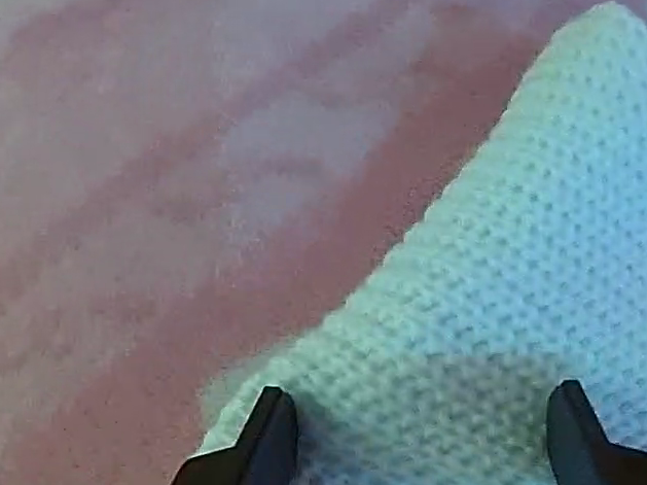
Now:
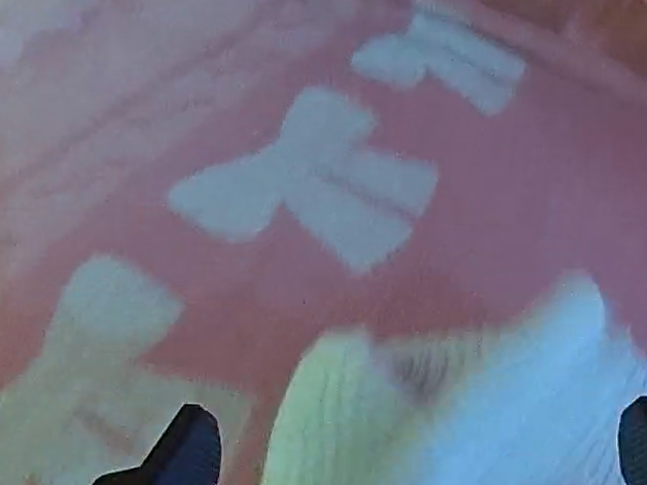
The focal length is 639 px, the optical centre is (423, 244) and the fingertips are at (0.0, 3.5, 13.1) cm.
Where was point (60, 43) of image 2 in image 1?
[68, 33]
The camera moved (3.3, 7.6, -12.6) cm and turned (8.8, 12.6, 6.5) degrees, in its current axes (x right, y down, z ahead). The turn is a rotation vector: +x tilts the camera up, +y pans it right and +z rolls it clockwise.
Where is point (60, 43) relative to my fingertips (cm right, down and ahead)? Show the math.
Same point in image 1: (68, 33)
Lens distortion: too large to triangulate
Estimated depth ≈ 26.5 cm
Right of the camera ≈ -17.8 cm
Down from the camera ≈ -9.8 cm
Offset = (right, down, depth) - fingertips = (-17.8, -9.8, 26.5) - (0.0, 3.5, 13.1) = (-17.8, -13.3, 13.4) cm
If I closed now, would that point be between the fingertips? no
